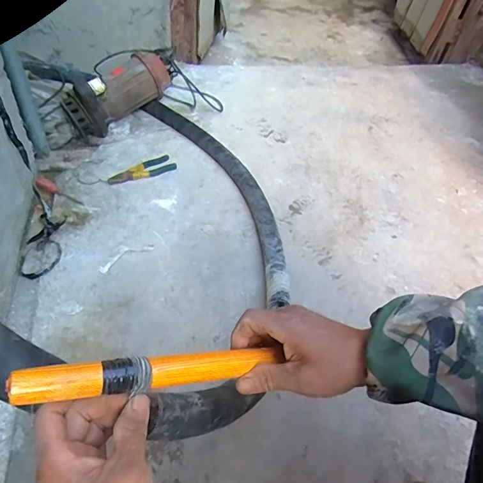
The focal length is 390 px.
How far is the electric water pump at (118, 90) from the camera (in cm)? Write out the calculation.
Edge pixels: (70, 121), (161, 58)
True size across the view ≈ 32.8 cm
Apparent size = √((161 - 70)² + (121 - 58)²) = 111 px
Distance = focal length × true size / apparent size = 390 × 32.8 / 111 = 115.2 cm
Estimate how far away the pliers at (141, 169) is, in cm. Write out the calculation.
Edge pixels: (107, 183), (174, 162)
True size across the view ≈ 19.3 cm
Apparent size = √((174 - 107)² + (183 - 162)²) = 70 px
Distance = focal length × true size / apparent size = 390 × 19.3 / 70 = 107.5 cm
